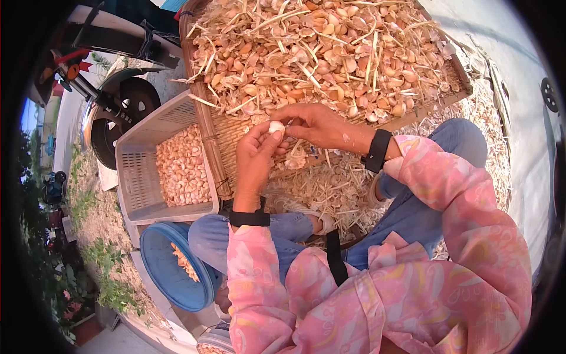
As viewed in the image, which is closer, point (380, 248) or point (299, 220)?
point (380, 248)

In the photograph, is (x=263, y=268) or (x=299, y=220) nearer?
(x=263, y=268)

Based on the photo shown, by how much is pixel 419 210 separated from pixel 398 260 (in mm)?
101

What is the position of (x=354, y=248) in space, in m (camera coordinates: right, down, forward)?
(0.129, 0.143, 0.355)

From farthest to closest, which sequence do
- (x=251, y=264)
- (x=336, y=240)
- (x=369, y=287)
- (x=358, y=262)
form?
(x=336, y=240) > (x=358, y=262) > (x=251, y=264) > (x=369, y=287)

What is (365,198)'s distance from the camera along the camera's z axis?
1.982 ft

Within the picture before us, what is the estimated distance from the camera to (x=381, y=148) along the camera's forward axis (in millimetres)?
228

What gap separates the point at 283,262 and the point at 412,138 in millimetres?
346

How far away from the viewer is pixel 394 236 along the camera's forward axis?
298 millimetres

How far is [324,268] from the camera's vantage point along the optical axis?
33.3 centimetres

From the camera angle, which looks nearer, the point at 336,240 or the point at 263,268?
the point at 263,268

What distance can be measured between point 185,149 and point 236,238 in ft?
1.847

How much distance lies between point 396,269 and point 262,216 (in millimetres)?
223

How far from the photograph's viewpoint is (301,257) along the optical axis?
1.202ft

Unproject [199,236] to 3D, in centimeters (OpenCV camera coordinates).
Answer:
(-21.9, 12.7, 36.3)

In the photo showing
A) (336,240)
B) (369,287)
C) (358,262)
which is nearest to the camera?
(369,287)

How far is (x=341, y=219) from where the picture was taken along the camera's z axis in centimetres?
62.8

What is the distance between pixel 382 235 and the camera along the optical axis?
1.037 ft

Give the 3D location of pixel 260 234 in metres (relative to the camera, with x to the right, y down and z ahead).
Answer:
(-0.052, 0.083, 0.272)

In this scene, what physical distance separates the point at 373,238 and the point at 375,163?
0.588ft

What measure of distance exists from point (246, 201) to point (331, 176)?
0.381m

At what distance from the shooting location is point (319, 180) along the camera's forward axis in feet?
1.994

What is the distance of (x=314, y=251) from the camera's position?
0.379m
